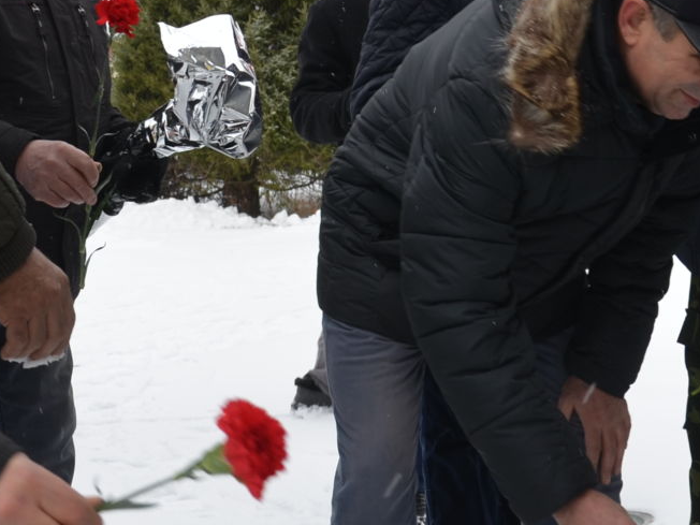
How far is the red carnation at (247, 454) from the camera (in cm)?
146.9
